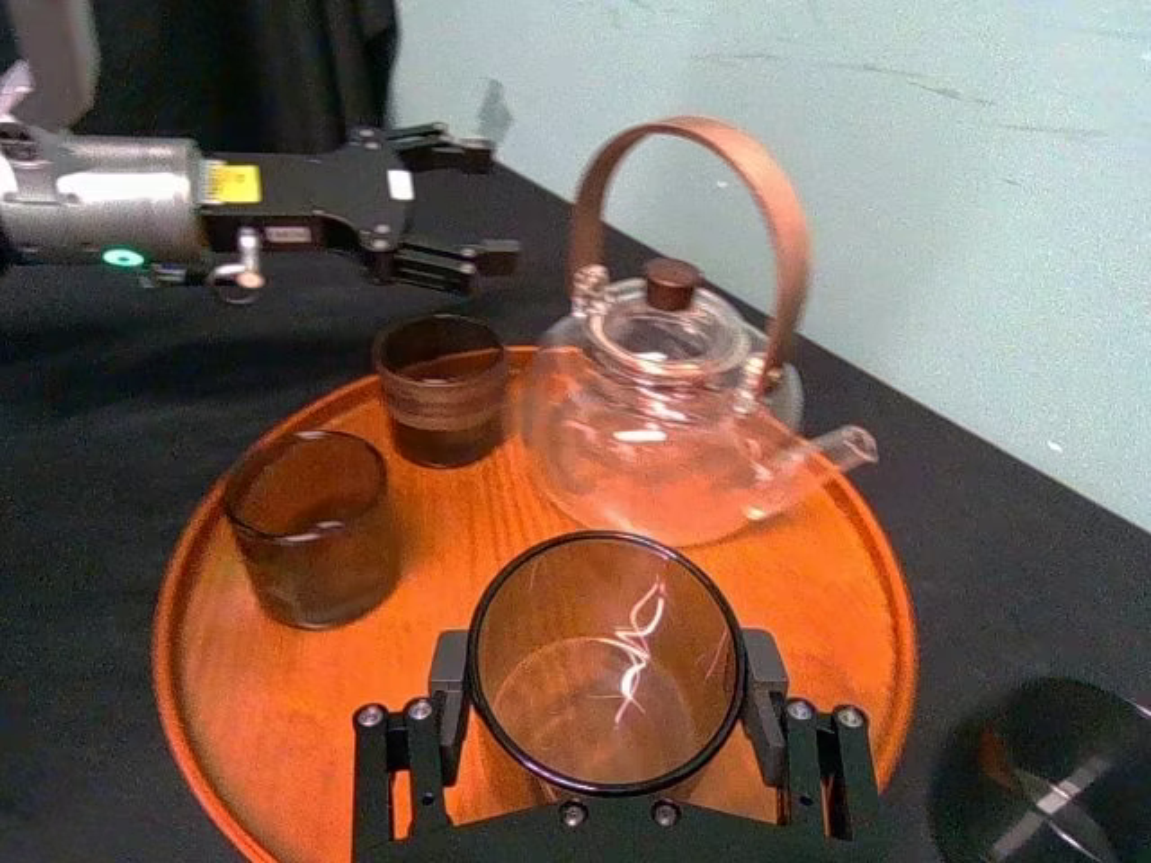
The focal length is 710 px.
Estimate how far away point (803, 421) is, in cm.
45.0
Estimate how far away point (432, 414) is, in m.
0.363
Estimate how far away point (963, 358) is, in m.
0.445
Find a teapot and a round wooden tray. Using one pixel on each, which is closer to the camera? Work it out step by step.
Teapot: pixel (660, 412), depth ≈ 31.8 cm
Round wooden tray: pixel (258, 696), depth ≈ 27.9 cm
Compare the depths: 27.9 < 31.8
Answer: round wooden tray
